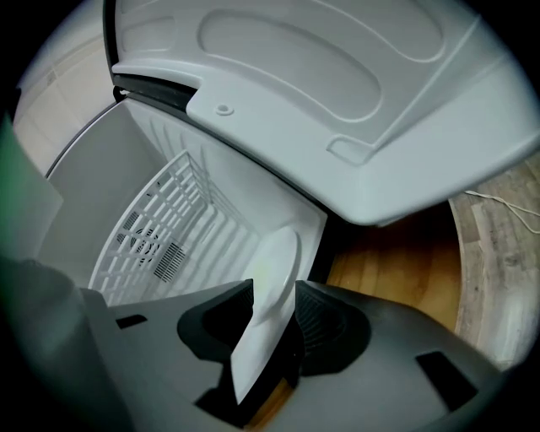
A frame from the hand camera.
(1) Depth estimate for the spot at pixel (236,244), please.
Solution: approx. 0.309 m
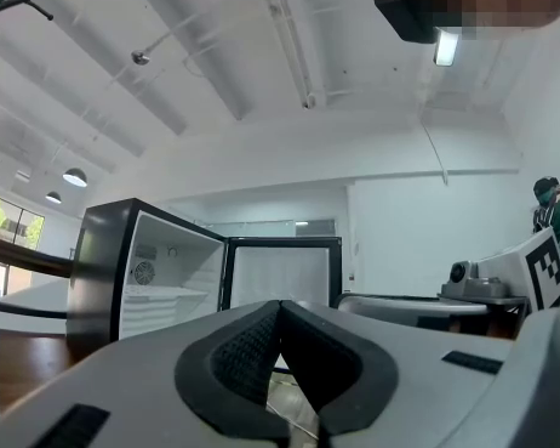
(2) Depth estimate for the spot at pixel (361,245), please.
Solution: approx. 2.220 m
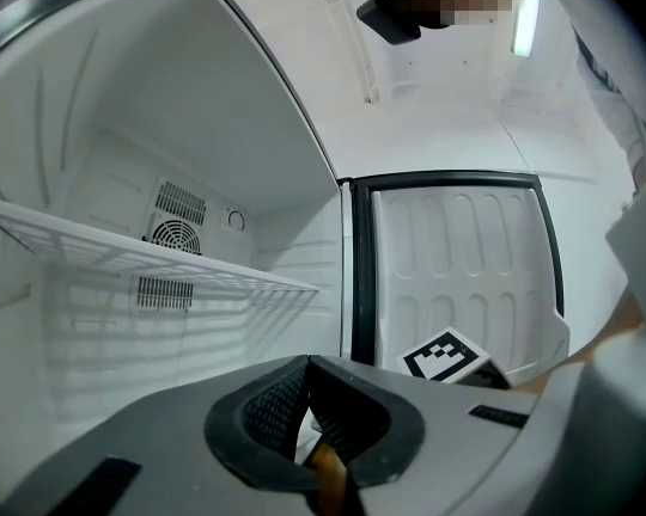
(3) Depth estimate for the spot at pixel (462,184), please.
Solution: approx. 0.308 m
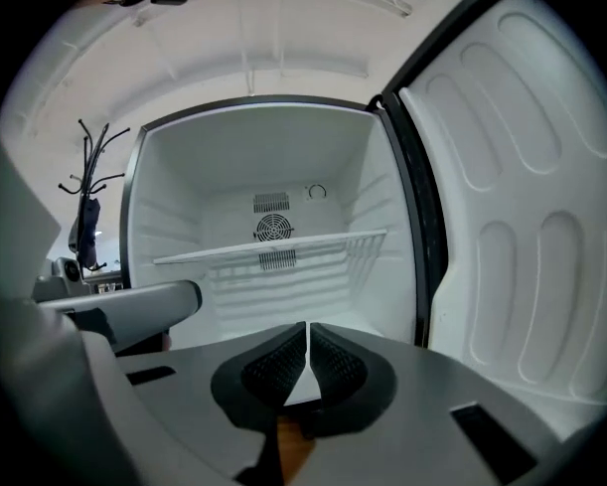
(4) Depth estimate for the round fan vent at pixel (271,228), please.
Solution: approx. 0.374 m
